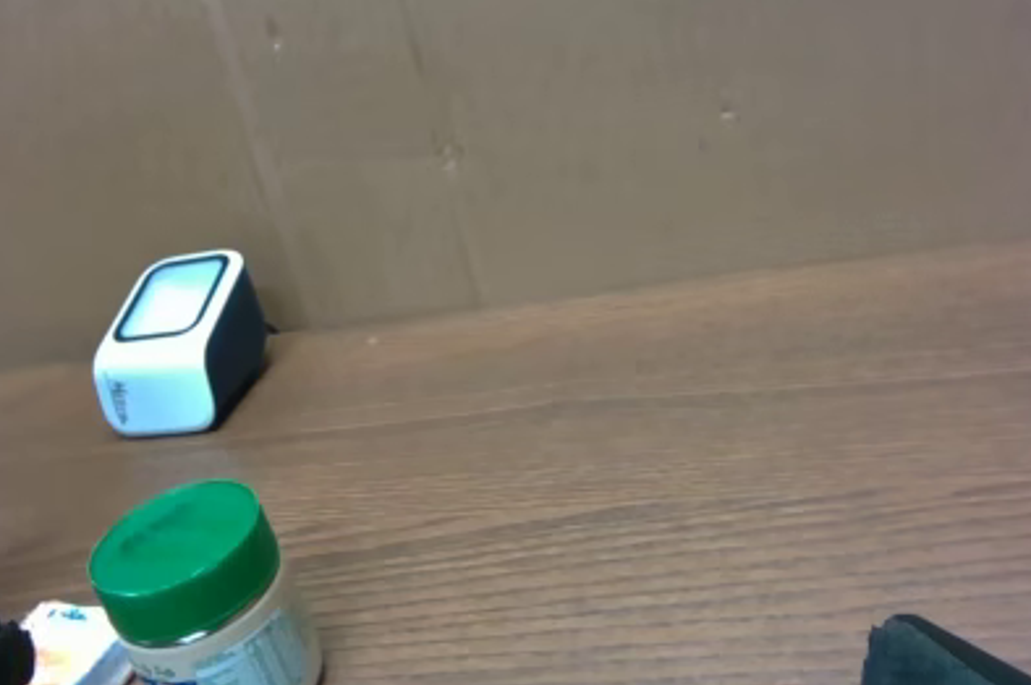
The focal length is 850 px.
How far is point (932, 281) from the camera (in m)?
0.53
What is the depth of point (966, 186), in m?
0.55
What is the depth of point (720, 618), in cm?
32.9
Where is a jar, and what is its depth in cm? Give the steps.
Location: (192, 579)
Edges: (131, 657), (292, 577)
Apparent span = √((292 − 131)² + (657 − 577)²) = 180 px
Physical span ≈ 6.2 cm
Depth = focal length × physical span / apparent span = 850 × 6.2 / 180 = 29.3 cm
